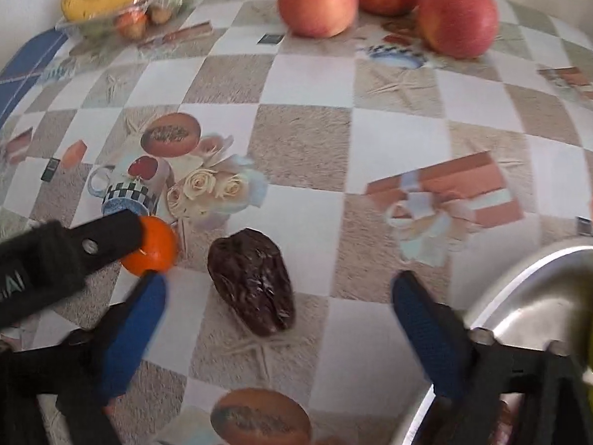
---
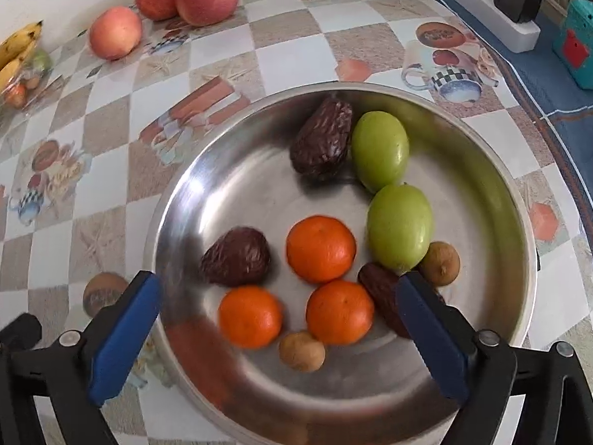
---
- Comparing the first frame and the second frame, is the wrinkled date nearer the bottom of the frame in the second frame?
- No.
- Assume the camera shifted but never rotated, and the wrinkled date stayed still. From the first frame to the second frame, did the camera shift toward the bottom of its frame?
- Yes.
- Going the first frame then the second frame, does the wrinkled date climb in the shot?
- Yes.
